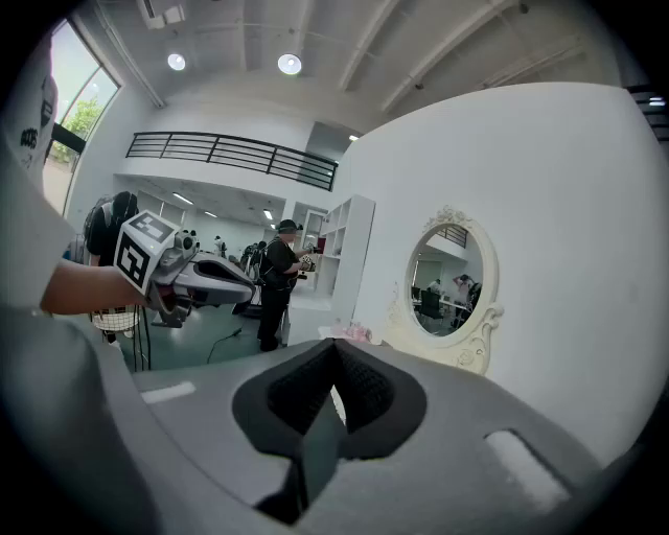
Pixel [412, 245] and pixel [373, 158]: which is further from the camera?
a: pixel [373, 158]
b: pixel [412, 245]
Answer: a
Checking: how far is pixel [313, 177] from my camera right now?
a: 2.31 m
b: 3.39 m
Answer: b
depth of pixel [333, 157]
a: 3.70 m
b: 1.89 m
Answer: a
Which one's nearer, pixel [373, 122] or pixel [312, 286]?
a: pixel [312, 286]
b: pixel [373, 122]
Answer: a
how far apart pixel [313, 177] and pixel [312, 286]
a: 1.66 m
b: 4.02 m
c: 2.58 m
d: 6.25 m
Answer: c
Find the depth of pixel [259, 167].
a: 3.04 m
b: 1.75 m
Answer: a
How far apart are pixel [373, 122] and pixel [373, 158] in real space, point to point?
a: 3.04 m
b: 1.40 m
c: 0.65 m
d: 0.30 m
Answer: a
